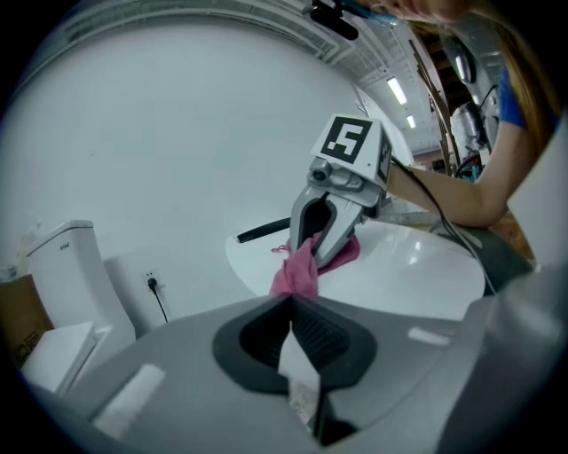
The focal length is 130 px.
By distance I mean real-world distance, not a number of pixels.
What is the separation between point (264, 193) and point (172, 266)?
1.801 feet

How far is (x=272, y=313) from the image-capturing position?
0.084 meters

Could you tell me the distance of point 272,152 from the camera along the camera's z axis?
2.318 ft

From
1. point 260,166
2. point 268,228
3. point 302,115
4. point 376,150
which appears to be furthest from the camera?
point 302,115

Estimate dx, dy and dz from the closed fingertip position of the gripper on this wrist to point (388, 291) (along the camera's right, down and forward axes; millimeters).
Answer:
(103, 18, 7)

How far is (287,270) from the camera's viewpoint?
132mm

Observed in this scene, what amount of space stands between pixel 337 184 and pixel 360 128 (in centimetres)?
7.1

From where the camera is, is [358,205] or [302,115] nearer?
[358,205]

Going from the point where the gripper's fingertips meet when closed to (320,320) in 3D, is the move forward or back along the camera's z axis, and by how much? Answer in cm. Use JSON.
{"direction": "back", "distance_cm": 4.6}

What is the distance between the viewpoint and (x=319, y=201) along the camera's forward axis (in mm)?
183

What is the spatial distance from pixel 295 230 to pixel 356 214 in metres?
0.085

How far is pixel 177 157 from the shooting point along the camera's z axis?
1.508 ft

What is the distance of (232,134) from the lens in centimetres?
58.8

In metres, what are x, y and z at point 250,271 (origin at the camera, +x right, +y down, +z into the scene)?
(-0.063, 0.078, 0.220)

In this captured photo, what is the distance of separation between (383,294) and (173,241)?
66.9 cm

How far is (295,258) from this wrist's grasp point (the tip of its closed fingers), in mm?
37

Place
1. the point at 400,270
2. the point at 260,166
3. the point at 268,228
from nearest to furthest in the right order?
the point at 400,270 → the point at 268,228 → the point at 260,166

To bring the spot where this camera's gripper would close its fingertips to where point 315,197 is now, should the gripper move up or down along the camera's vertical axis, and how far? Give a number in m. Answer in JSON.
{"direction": "up", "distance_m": 0.095}

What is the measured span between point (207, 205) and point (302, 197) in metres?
0.505

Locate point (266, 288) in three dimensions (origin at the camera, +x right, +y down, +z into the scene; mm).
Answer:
(-28, 85, 172)

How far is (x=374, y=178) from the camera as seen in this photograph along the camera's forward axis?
0.113 meters

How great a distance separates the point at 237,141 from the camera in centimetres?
60.1

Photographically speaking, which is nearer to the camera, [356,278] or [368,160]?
[368,160]

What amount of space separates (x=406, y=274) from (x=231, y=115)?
93.2 cm

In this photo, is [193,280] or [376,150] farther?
[193,280]

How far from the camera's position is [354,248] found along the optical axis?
195 mm

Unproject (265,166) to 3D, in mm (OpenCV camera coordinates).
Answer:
(-116, -329, 684)
